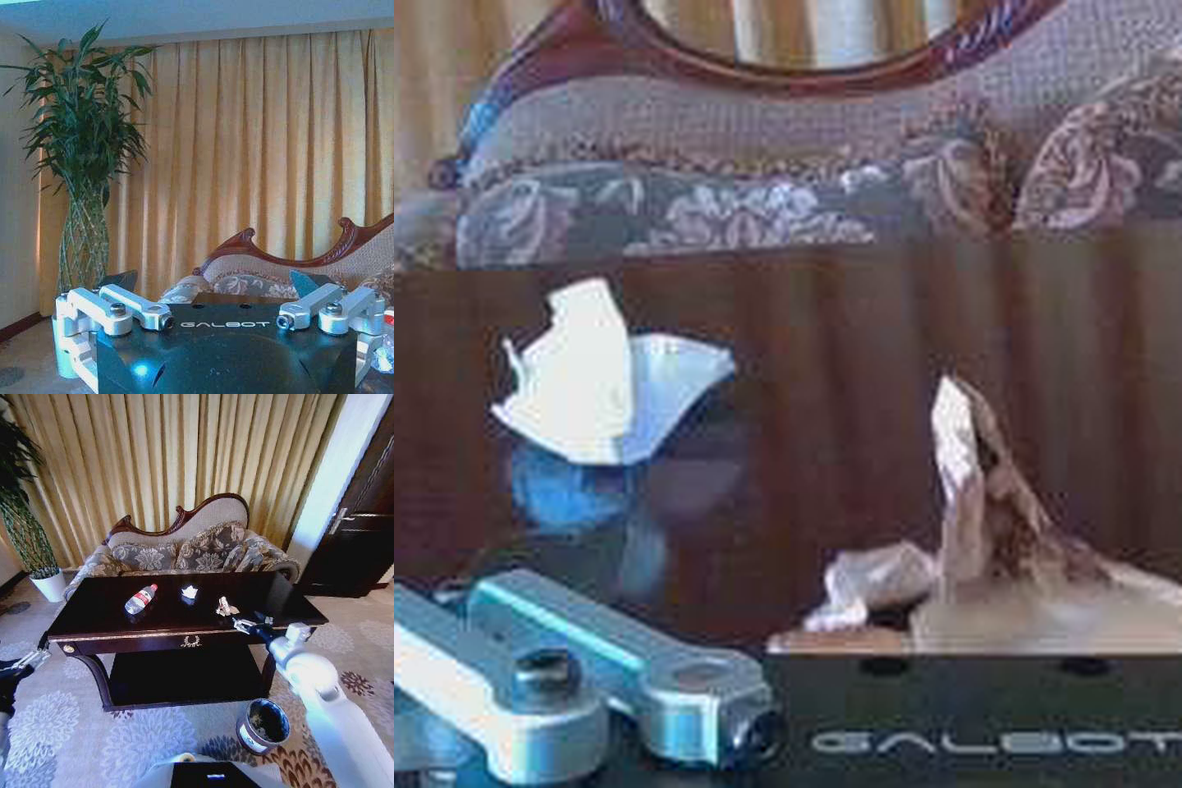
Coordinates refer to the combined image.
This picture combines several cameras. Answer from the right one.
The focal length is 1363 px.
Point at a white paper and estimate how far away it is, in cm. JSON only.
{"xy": [600, 376], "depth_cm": 45.7}
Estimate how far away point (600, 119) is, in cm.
186.0
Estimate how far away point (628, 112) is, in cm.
186.6
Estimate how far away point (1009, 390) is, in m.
0.483
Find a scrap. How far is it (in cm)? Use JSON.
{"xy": [988, 560], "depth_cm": 35.3}
